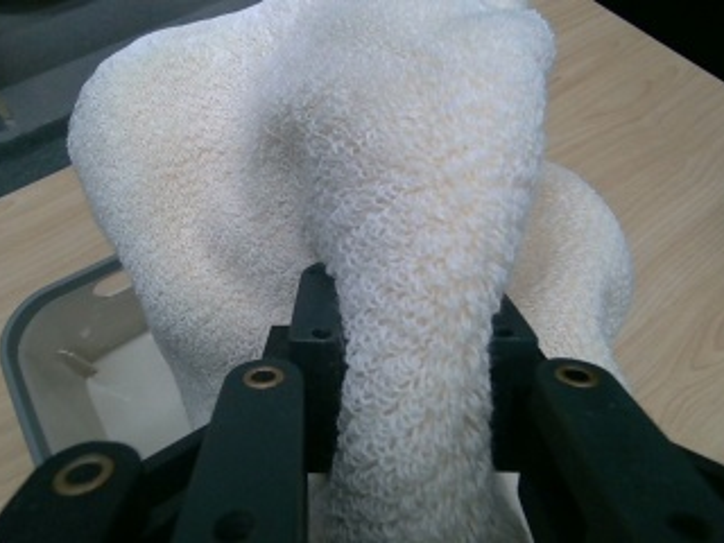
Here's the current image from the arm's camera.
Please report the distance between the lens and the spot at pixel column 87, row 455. About 59 millimetres from the camera.
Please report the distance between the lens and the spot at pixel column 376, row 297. About 86 millimetres from the camera.
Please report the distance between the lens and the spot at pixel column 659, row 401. About 363 millimetres from the camera.
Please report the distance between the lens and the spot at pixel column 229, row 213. About 131 millimetres from the camera.
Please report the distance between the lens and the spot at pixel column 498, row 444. About 82 millimetres from the camera.
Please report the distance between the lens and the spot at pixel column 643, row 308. About 398 millimetres from the camera.
